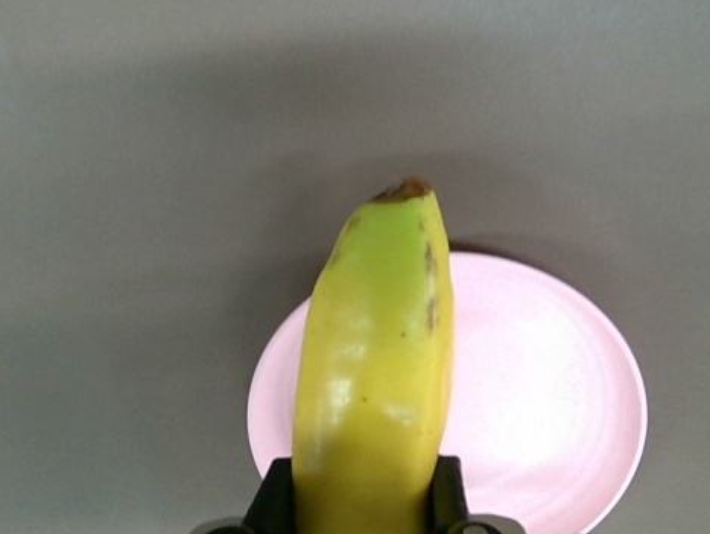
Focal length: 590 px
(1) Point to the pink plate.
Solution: (552, 399)
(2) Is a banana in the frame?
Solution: yes
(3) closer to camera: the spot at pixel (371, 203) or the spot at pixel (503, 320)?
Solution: the spot at pixel (371, 203)
